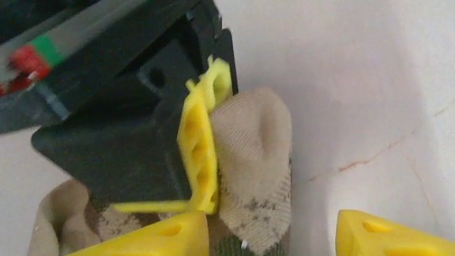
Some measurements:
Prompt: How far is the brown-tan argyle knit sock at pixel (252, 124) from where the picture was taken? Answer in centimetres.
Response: approximately 13.1 cm

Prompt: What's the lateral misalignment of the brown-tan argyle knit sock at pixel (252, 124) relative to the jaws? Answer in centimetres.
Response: 0.7 cm left

